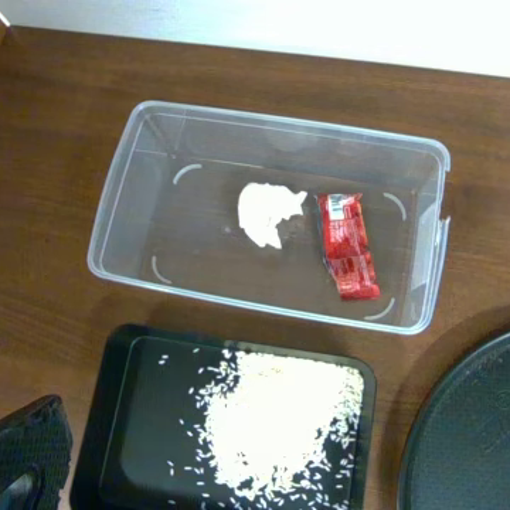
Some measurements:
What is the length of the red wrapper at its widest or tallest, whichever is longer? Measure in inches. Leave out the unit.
4.6
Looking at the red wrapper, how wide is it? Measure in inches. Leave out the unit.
1.8
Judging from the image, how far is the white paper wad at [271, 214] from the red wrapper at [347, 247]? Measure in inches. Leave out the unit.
3.6
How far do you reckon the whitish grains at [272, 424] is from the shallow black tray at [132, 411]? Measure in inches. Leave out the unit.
5.8
